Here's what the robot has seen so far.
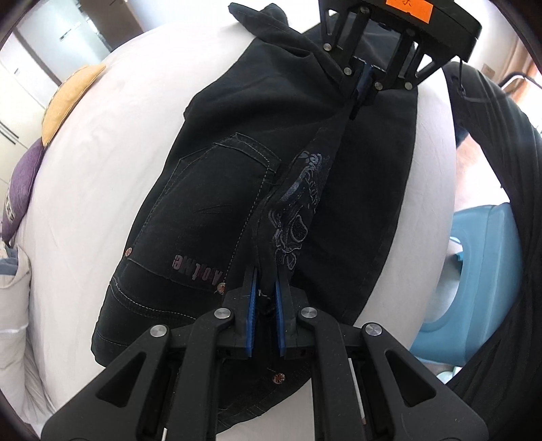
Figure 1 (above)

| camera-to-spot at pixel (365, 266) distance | 156 millimeters |
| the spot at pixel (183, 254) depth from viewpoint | 128 millimeters |
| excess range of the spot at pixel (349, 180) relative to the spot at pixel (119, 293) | 63 millimeters |
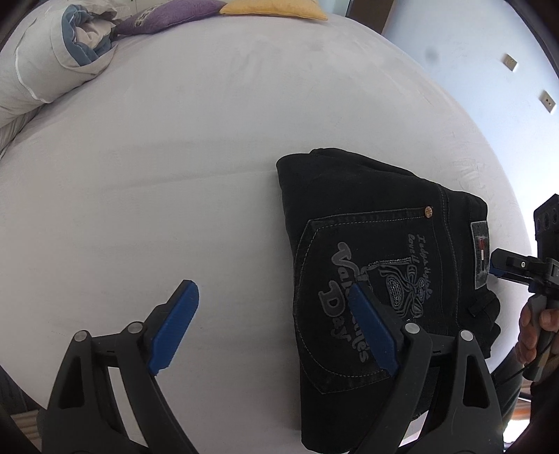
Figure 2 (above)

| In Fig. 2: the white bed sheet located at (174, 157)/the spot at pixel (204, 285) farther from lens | The white bed sheet located at (174, 157) |
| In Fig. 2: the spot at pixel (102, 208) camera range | 176 millimeters |
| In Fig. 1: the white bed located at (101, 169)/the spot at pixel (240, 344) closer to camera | The spot at pixel (240, 344) |
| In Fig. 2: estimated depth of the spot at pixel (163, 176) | 200 millimeters |
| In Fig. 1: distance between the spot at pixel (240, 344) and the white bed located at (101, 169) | 334 millimeters |
